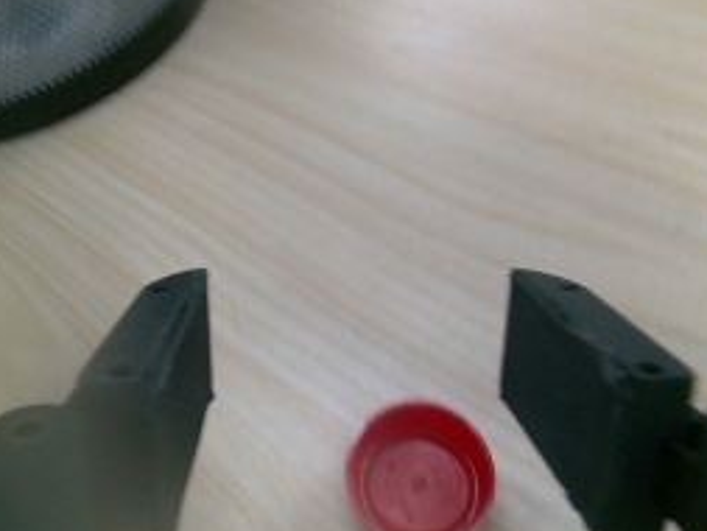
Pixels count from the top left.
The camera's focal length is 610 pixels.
The red bottle cap near (420, 476) and the worktop near (442, 138) are 11.3 cm apart.
From the viewpoint of this photo, the worktop near (442, 138) is 20.8 cm away.
The red bottle cap near (420, 476) has a depth from the camera of 14.7 cm.
The spot at pixel (579, 199) lies at roughly 18.9 cm from the camera.
The depth of the spot at pixel (197, 60) is 24.7 cm.
